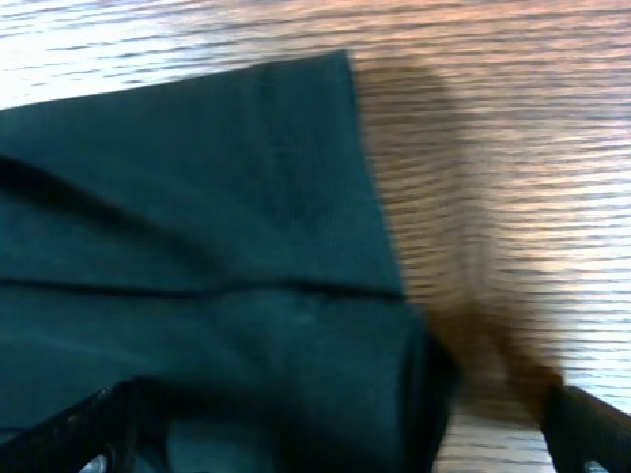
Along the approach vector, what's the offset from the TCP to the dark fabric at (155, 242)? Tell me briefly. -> 0.024 metres along the approach axis.
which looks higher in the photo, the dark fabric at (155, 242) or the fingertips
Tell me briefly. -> In the photo, the dark fabric at (155, 242) appears higher than the fingertips.
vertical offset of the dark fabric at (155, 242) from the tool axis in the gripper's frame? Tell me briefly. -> You'd move 0.028 metres up.
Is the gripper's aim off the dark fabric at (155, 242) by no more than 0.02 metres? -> nope
